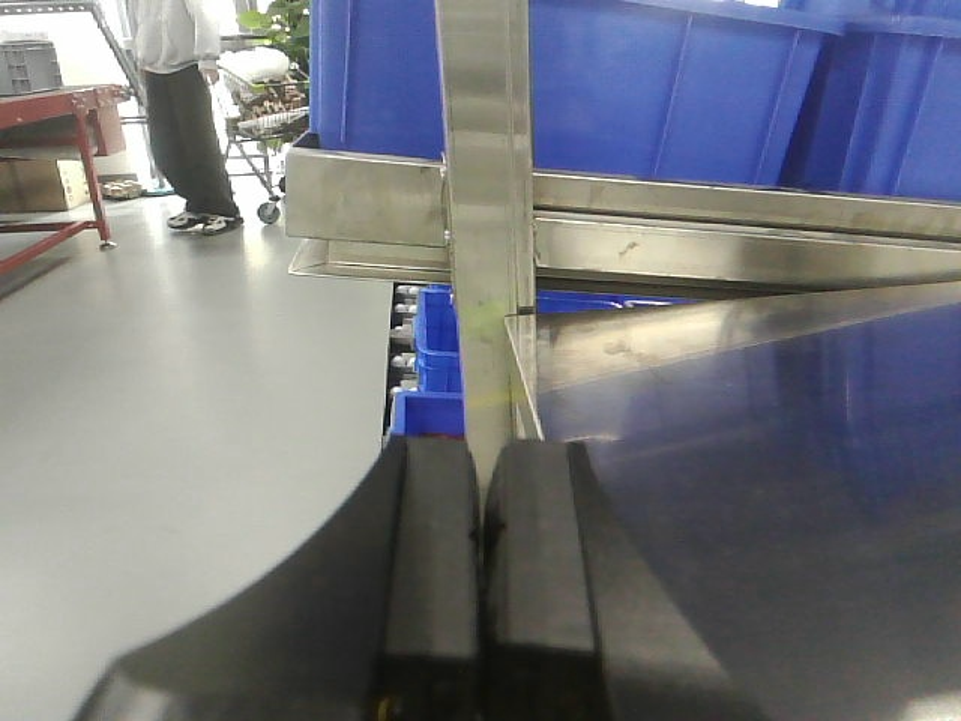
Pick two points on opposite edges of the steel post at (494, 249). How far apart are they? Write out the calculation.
Physical size ≈ 6.2 cm
Endpoints: (449, 251), (531, 248)
Size in the image = √((531 - 449)² + (251 - 248)²) = 82 px
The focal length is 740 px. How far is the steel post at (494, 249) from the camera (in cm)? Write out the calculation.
Distance from the camera = focal length · physical size / size in the image = 740 · 6.2 / 82 = 56.0 cm
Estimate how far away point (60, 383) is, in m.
2.078
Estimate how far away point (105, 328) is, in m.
2.444
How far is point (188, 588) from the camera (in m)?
1.308
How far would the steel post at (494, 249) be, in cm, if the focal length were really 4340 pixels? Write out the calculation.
Distance from the camera = focal length · physical size / size in the image = 4340 · 6.2 / 82 = 328.1 cm
